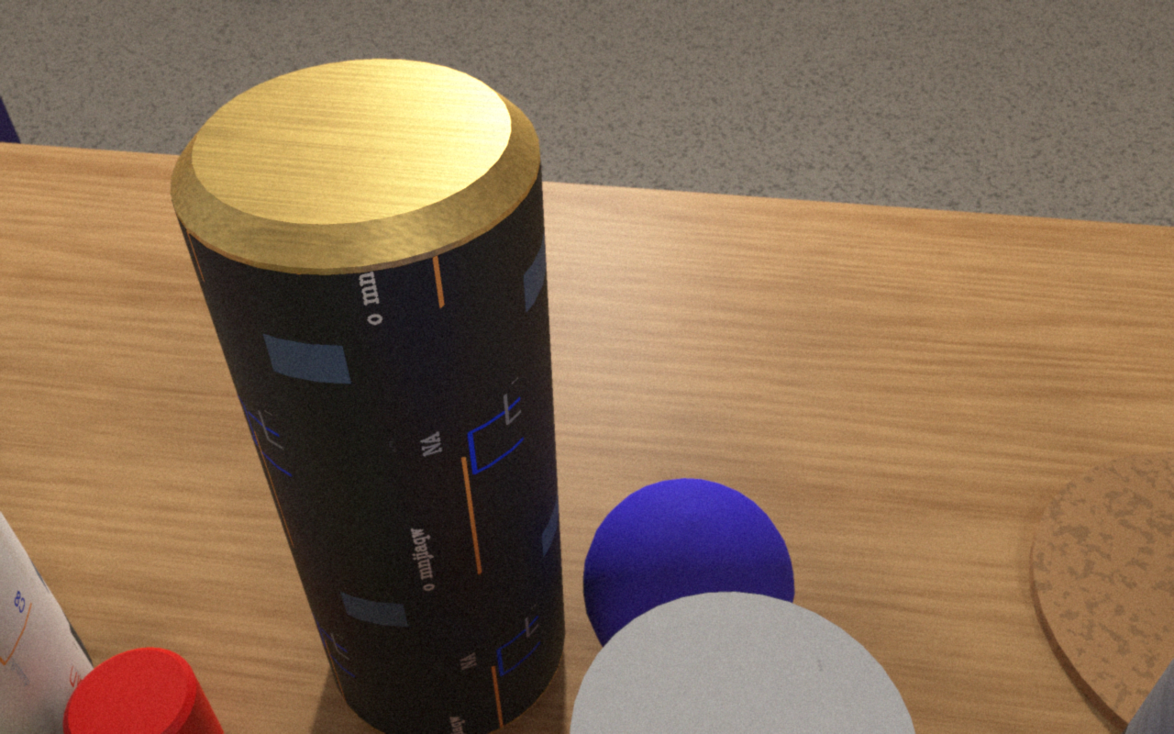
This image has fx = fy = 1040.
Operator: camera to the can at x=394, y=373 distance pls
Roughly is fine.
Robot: 146 millimeters.
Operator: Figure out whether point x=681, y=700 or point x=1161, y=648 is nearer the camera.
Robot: Point x=681, y=700.
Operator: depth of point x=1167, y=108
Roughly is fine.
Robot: 1847 millimeters.
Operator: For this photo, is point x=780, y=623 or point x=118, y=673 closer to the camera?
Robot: Point x=780, y=623.
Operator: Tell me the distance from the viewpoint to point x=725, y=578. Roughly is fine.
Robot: 204 millimeters.
